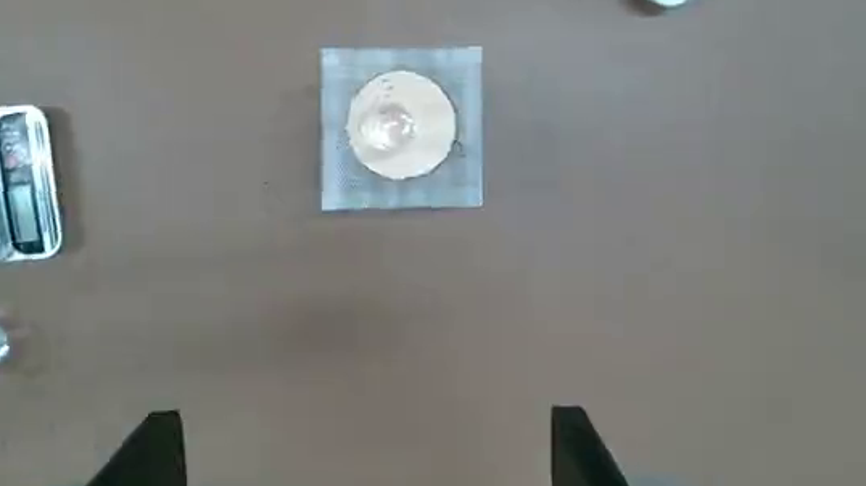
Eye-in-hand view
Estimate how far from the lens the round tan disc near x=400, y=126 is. 48.2 cm or so.
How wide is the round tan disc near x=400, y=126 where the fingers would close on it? I'd put it at 8.4 cm.
